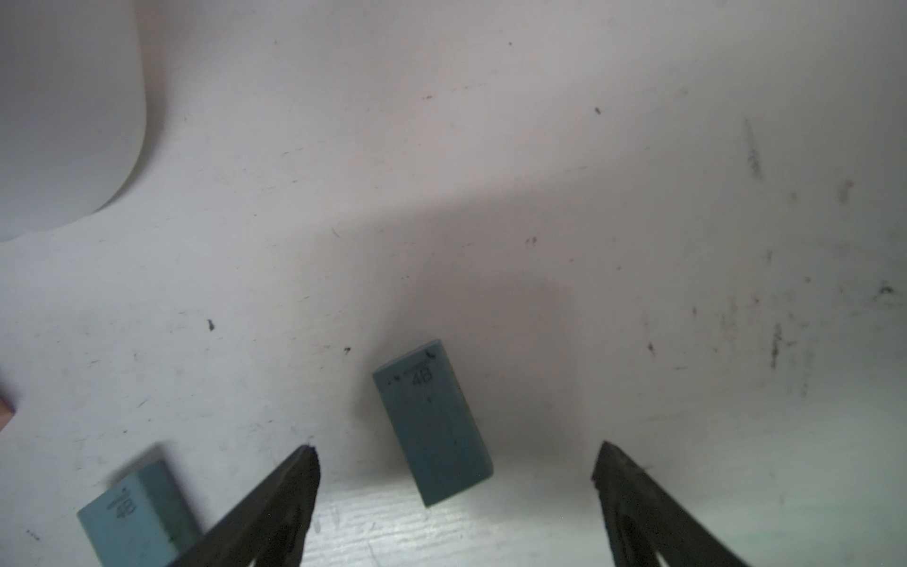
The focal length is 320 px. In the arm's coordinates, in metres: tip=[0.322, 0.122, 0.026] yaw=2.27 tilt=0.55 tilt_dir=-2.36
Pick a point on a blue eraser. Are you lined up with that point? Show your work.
Blue eraser: pixel (439, 438)
Spot straight below the gripper: (458, 449)
Error right in the picture: about -0.007 m
Error up in the picture: about 0.003 m
Picture right, in the arm's axes = (cos(yaw), sin(yaw)) = (cos(2.27), sin(2.27)) = (-0.644, 0.765)
Picture up, in the arm's axes = (-sin(yaw), cos(yaw)) = (-0.765, -0.644)
Move = error right * picture right + error up * picture up = -0.007 * (-0.644, 0.765) + 0.003 * (-0.765, -0.644) = (0.002, -0.007) m
Goal = tip + move = (0.322, 0.122) + (0.002, -0.007) = (0.324, 0.115) m
Distance to move = sqrt(0.002^2 + (-0.007)^2) = 0.007 m
Lined up (within 0.02 m)? 0.007 < 0.02, so yes
